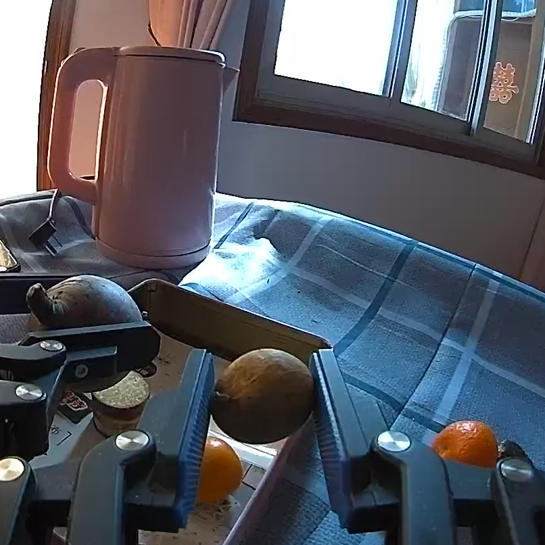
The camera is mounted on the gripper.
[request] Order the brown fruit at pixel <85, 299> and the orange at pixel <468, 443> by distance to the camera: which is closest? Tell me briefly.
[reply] The brown fruit, I think.
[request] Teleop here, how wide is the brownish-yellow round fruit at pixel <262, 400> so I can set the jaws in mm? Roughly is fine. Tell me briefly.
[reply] Something like 25 mm.
